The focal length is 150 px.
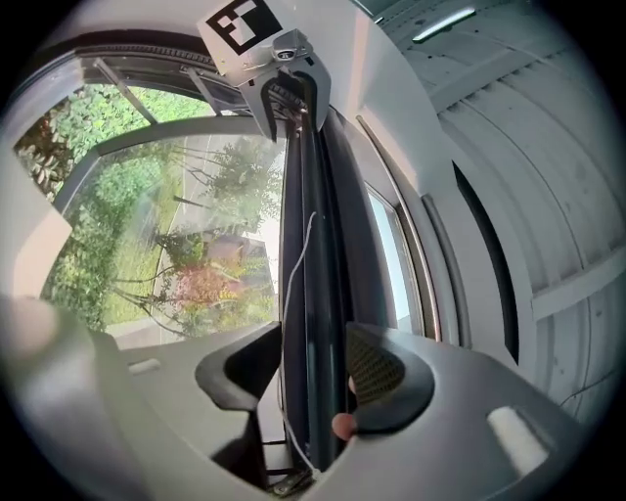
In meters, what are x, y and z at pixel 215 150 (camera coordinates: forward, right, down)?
(0.281, -0.227, -0.241)

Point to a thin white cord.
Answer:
(290, 288)

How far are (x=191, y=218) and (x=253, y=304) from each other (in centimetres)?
18.3

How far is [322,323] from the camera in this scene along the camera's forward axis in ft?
0.398

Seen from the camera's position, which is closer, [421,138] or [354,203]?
[354,203]

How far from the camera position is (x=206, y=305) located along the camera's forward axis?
17.9cm

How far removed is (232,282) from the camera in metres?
0.200

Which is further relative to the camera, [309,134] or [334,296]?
[309,134]

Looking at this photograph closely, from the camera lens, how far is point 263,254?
22.1 cm

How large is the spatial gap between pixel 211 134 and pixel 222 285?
40.6cm

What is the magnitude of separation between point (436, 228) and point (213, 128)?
0.919 m

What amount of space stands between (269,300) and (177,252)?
161 mm

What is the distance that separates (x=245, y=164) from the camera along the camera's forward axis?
0.922 ft

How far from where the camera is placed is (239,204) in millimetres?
246

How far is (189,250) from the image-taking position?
0.191 metres

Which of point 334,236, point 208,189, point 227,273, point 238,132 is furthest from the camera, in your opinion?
point 238,132

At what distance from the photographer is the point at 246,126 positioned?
0.310 metres

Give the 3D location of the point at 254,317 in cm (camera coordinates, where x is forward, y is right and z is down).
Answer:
(18.8, -7.7, 9.1)
